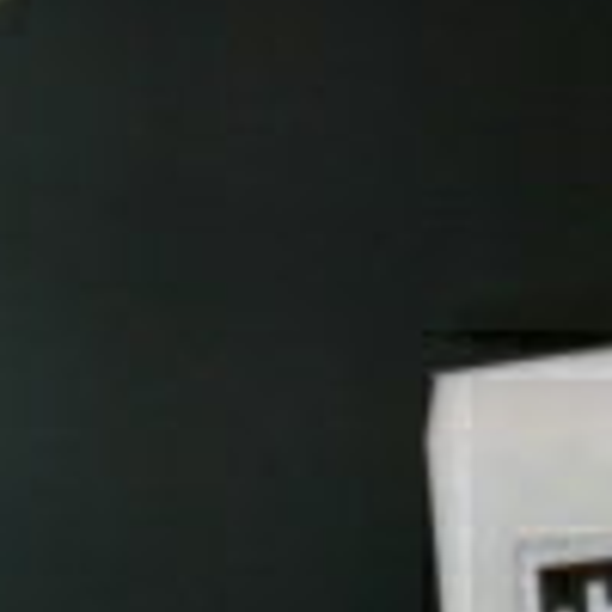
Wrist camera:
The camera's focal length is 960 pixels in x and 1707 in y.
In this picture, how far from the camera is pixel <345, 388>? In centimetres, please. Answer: approximately 16.0 cm
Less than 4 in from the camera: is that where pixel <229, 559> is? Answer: no
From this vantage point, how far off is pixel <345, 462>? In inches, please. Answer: approximately 6.4 in
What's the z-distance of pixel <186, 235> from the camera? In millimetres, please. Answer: approximately 160 mm
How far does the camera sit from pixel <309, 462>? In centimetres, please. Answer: approximately 16.4 cm
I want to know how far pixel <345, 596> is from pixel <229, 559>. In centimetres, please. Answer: approximately 2.1 cm
